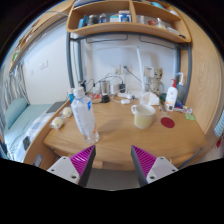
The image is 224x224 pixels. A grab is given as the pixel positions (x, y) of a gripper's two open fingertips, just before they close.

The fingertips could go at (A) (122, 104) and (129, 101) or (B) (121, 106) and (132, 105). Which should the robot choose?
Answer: A

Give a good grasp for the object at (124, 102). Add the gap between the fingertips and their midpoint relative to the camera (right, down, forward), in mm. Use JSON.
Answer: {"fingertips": [[120, 103], [131, 102]], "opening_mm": 72, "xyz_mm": [85, -56, 561]}

